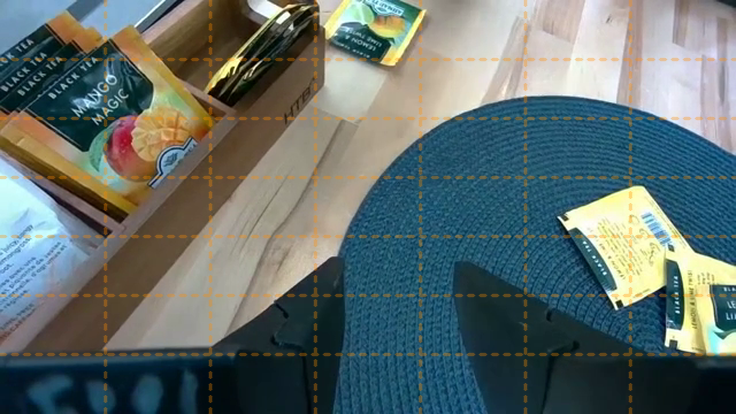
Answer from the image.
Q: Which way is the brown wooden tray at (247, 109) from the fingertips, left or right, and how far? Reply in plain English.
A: About 0.076 meters left, I think.
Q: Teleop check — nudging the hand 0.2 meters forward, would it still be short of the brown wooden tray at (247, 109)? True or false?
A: False
